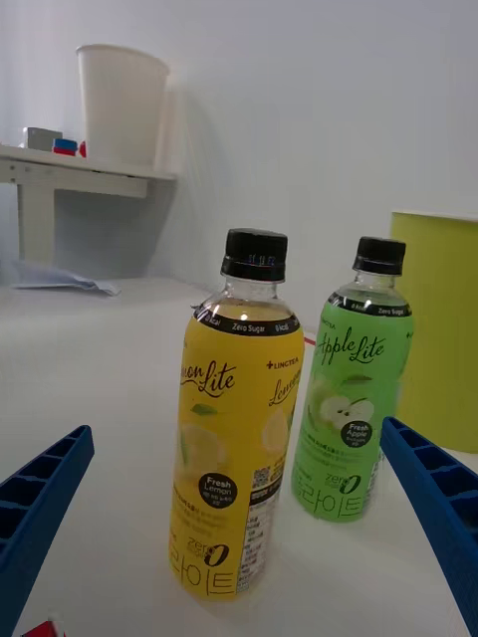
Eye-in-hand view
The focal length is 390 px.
The width across the white bucket works out to 18.9 centimetres.
